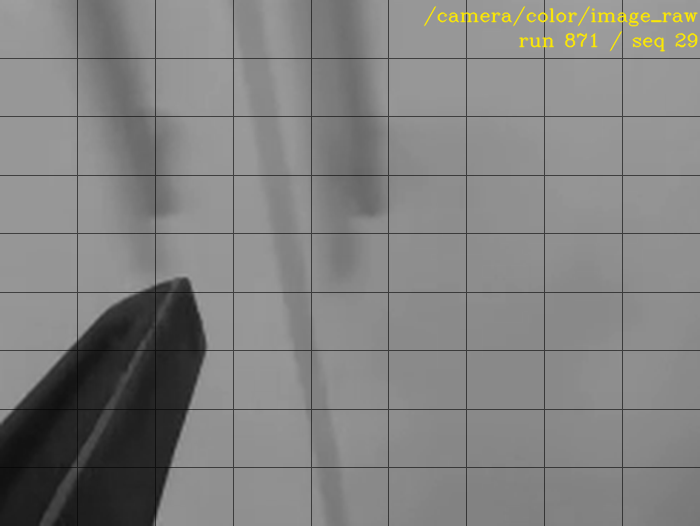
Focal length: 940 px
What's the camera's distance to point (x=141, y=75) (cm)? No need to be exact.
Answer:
35 cm.
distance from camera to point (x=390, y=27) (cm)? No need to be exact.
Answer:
33 cm.
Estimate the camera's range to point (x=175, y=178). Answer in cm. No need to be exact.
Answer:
38 cm.
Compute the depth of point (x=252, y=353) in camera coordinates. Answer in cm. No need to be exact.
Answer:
42 cm.
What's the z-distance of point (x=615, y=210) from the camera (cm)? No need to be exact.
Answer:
35 cm.
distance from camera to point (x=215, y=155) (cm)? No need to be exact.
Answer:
37 cm.
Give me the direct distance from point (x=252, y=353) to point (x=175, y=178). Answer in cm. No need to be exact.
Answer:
9 cm.
